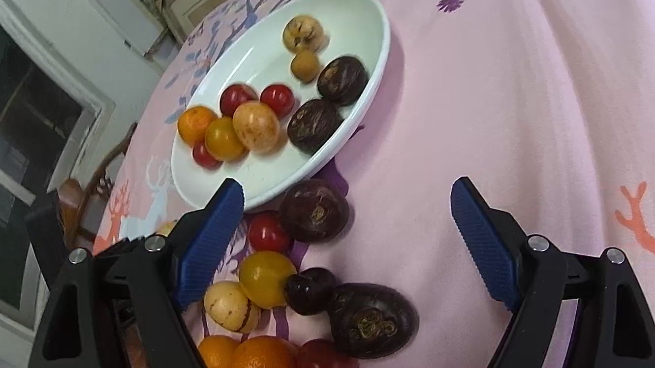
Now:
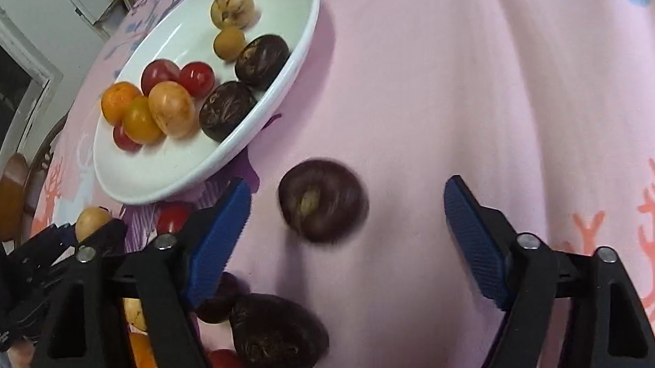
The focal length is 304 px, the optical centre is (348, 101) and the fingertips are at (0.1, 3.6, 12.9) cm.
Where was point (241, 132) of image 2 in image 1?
[333, 143]
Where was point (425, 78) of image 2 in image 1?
[489, 85]
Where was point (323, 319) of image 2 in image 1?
[413, 300]
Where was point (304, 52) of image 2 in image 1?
[382, 69]
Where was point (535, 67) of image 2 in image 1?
[579, 66]
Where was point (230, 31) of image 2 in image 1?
[305, 54]
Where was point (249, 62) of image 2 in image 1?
[332, 81]
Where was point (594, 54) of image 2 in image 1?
[628, 49]
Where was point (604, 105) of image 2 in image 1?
[639, 93]
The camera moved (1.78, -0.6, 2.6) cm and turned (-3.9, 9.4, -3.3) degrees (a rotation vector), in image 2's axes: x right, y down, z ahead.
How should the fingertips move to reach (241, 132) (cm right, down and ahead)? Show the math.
In image 1: (333, 143)
Lens distortion: too large to triangulate
Depth by eye: about 15.2 cm
Right of the camera: about -5.6 cm
Down from the camera: about 1.6 cm
From the fingertips = (right, down, depth) - fingertips = (-5.6, 1.6, 15.2) - (0.1, 3.6, 12.9) = (-5.7, -2.0, 2.3) cm
Would the fingertips close on that exact spot? no
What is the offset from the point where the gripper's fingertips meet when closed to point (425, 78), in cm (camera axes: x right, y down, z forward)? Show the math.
In image 1: (489, 85)
Lens distortion: small
Without the rotation = (489, 85) rotated by (3.9, -9.4, 3.3) degrees = (434, 72)
Parallax in x = 434 - 425 = 9 px, too small to triangulate
Depth by eye: about 17.4 cm
Right of the camera = (x - centre x) * depth / focal length = (425 - 348) * 17.4 / 304 = 4.4 cm
Down from the camera = (y - centre y) * depth / focal length = (78 - 101) * 17.4 / 304 = -1.3 cm
From the fingertips = (right, down, depth) - fingertips = (4.4, -1.3, 17.4) - (0.1, 3.6, 12.9) = (4.3, -4.9, 4.5) cm
Would the fingertips close on that exact spot? no
